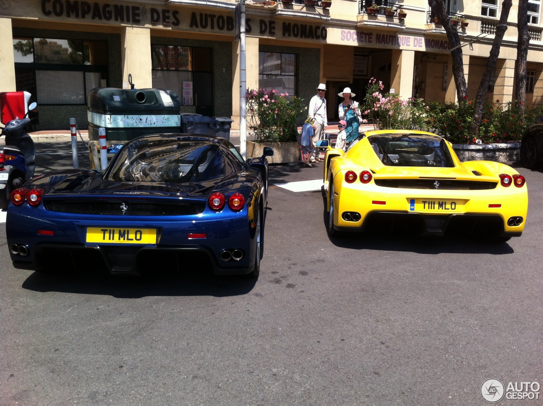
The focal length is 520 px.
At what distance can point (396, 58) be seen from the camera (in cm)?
2606

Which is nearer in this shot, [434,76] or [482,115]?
[482,115]

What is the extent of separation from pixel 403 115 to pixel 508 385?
10878 mm

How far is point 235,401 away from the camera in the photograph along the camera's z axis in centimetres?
286

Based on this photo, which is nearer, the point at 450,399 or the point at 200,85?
the point at 450,399

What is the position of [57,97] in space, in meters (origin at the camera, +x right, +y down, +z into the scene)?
(-8.40, -4.14, 20.47)

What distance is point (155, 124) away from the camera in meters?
10.1

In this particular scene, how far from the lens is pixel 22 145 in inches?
312

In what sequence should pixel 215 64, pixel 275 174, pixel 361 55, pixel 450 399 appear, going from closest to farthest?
pixel 450 399 < pixel 275 174 < pixel 215 64 < pixel 361 55

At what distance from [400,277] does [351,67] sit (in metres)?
24.3

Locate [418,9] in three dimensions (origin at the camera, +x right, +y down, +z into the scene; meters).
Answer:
(7.32, -9.67, 26.00)

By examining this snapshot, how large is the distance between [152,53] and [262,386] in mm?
20661

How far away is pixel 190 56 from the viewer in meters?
22.6

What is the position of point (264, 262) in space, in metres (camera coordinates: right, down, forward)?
(-0.07, 0.60, 5.26)

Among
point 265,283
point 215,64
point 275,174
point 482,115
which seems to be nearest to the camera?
point 265,283

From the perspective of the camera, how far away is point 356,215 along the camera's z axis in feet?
18.2

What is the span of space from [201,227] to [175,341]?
892mm

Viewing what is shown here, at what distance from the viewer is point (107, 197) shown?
13.2ft

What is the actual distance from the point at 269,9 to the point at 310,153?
12298 mm

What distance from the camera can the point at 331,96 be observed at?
2748cm

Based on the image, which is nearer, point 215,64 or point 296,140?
point 296,140

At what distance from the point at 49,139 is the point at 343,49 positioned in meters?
16.0

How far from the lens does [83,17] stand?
18.7 m
